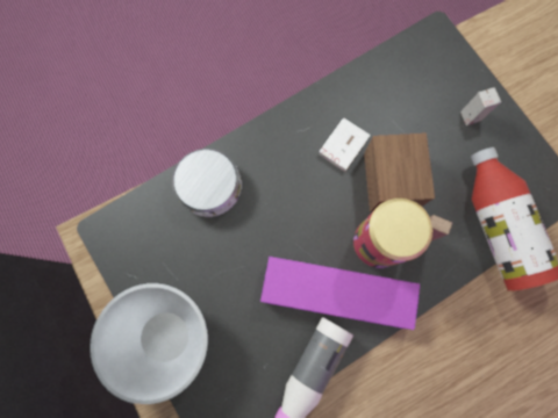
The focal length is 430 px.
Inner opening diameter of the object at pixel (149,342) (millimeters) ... 121 mm
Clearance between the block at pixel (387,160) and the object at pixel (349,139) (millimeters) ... 7 mm
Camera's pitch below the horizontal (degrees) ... 78 deg
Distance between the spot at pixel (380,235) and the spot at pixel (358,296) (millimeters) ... 110 mm
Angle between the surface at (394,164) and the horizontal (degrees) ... 0 deg
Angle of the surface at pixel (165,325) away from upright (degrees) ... 90 deg
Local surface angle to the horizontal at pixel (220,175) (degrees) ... 0 deg
